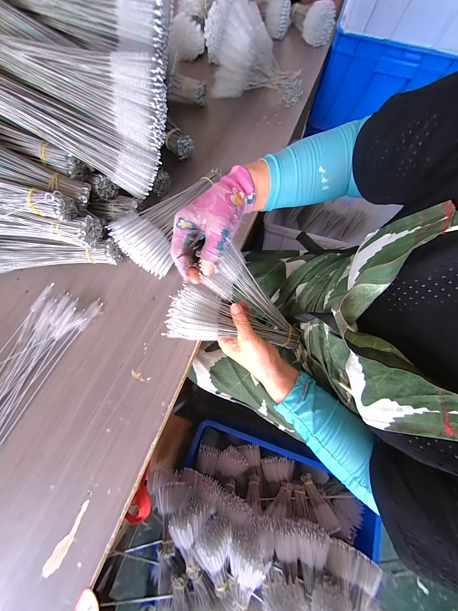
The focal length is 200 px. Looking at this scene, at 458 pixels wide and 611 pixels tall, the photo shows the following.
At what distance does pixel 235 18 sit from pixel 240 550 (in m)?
1.177

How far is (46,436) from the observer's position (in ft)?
0.973

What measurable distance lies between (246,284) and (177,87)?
0.578 m

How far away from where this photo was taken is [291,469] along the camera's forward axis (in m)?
0.677

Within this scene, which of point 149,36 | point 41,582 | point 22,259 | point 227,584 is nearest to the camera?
point 41,582

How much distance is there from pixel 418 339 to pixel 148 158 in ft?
1.435

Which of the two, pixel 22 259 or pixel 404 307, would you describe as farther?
pixel 22 259

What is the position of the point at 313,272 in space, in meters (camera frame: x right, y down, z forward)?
(0.169, -0.066, 0.411)

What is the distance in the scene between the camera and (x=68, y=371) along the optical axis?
0.323 metres

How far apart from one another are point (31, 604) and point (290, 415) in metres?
0.378

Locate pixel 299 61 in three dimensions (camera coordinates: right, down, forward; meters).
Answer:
(0.218, -0.760, 0.638)

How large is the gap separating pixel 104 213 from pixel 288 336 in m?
0.422

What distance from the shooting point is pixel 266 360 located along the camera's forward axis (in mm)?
290

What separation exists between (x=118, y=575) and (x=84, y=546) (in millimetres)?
868

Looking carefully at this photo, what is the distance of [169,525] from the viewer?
47.8cm

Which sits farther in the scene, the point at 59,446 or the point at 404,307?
the point at 59,446

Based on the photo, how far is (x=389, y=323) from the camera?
0.683 ft

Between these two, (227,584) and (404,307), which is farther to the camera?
(227,584)

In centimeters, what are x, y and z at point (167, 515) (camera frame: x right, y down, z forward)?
(-15.2, 52.1, 50.7)

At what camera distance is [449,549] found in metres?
0.168

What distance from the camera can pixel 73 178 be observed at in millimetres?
339

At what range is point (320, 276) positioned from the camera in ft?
1.289

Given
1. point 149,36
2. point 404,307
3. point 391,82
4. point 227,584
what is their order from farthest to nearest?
point 391,82
point 227,584
point 149,36
point 404,307
